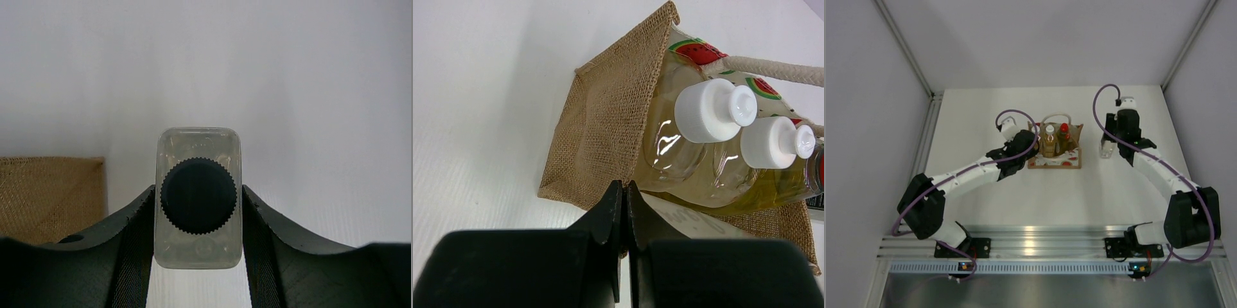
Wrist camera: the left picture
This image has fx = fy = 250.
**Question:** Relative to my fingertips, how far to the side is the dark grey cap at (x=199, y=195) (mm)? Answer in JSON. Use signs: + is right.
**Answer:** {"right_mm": 1}

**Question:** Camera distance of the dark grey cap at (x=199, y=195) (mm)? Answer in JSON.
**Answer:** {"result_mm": 113}

